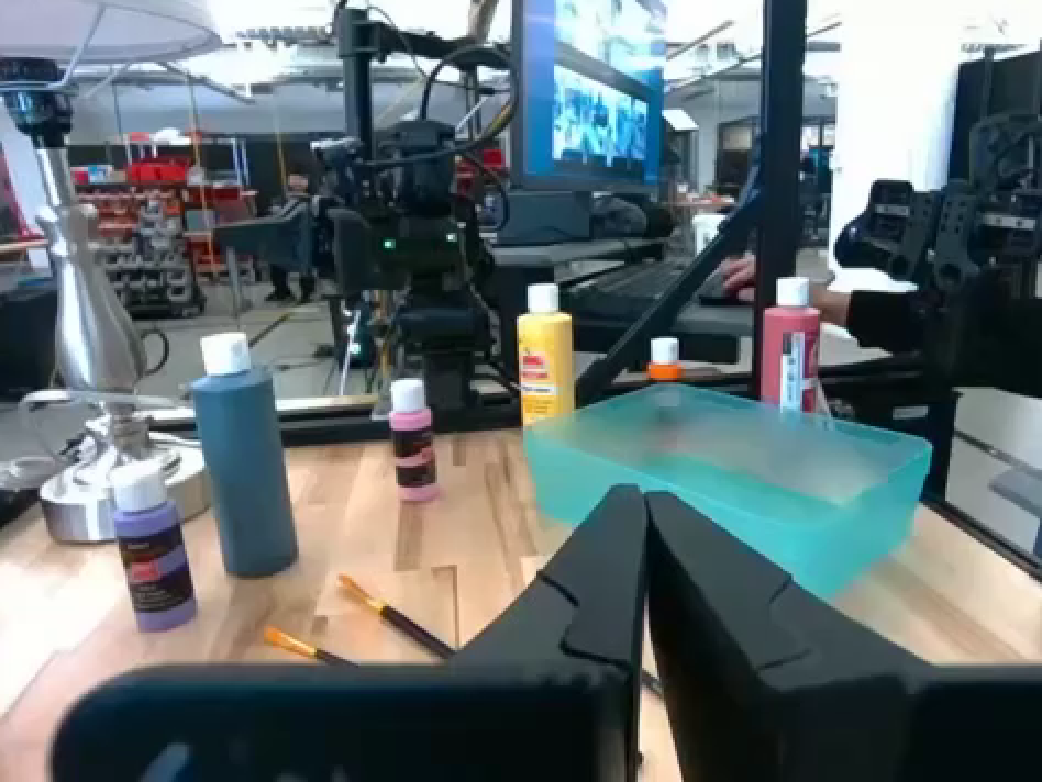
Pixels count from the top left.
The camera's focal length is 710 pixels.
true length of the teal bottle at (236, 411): 17.0 centimetres
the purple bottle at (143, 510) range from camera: 42.0 centimetres
